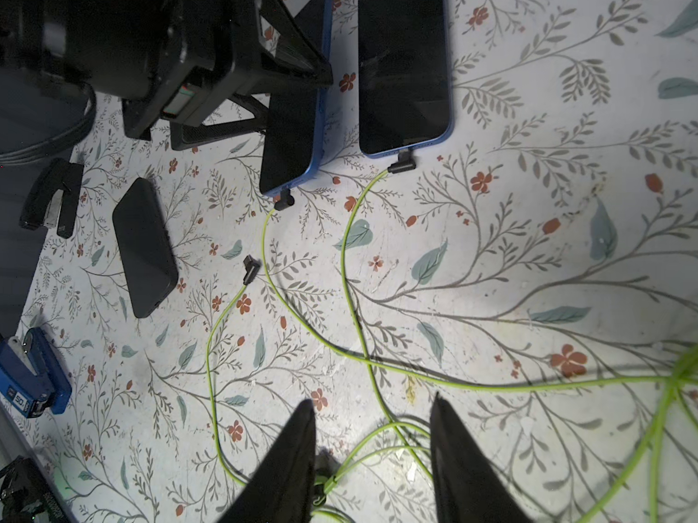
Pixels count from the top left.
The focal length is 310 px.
<question>am i left of the blue-edged phone at <404, 77>
Yes or no?</question>
<answer>Yes.</answer>
<question>How far past the fingertips, in the pointing direction, is the blue-edged phone at <404, 77>? Give it in centimeters. Leave out the unit.</question>
<answer>19.1</answer>
<question>How far up or down in the gripper frame must the TCP shift to be aligned with the blue-edged phone at <404, 77>? Give it in centimeters. Leave out the unit. Positive means down.</question>
<answer>-8.7</answer>
